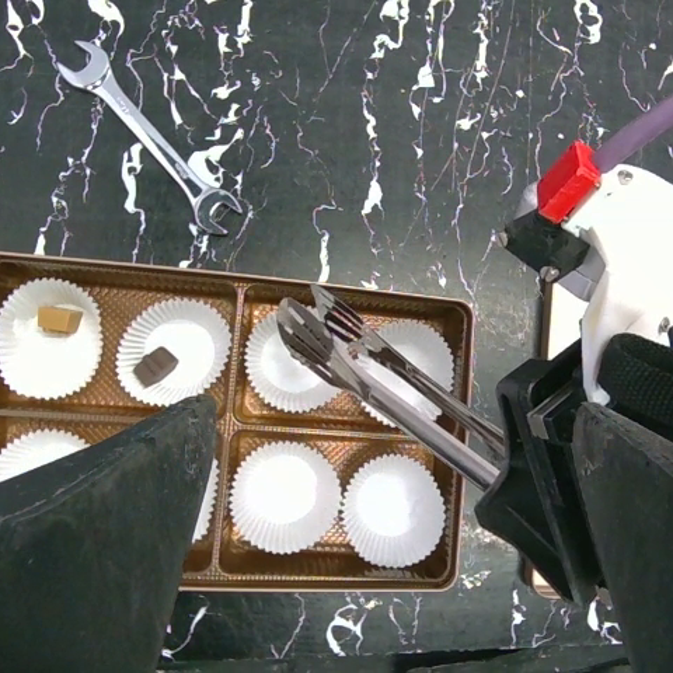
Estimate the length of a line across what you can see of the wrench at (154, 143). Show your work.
Real size ≈ 13.9 cm
Edge pixels: (85, 67), (216, 211)
Size in the image = √((216 - 85)² + (211 - 67)²) = 195 px
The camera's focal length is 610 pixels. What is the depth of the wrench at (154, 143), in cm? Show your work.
Distance from the camera = focal length × real size / size in the image = 610 × 13.9 / 195 = 43.5 cm
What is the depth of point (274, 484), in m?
0.413
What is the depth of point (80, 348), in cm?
40.6
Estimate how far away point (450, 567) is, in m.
0.412
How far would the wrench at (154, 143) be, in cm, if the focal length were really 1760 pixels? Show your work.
Distance from the camera = focal length × real size / size in the image = 1760 × 13.9 / 195 = 125.5 cm
